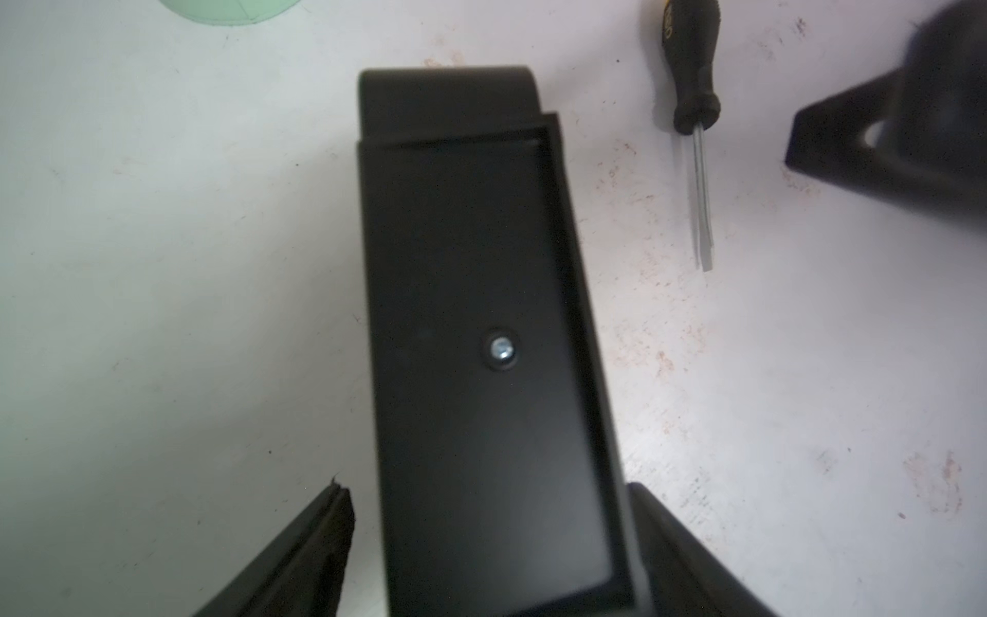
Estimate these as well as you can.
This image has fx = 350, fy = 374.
Would lining up on the screwdriver at (690,22) mean heading right? Answer yes or no. -> Yes
How far does the hand need to go straight ahead to be even with the screwdriver at (690,22)? No need to be exact. -> 17 cm
I'm the arm. In my wrist camera, how far is the screwdriver at (690,22) above or below where I'm pointing? No need to be exact. -> Up by 13 cm
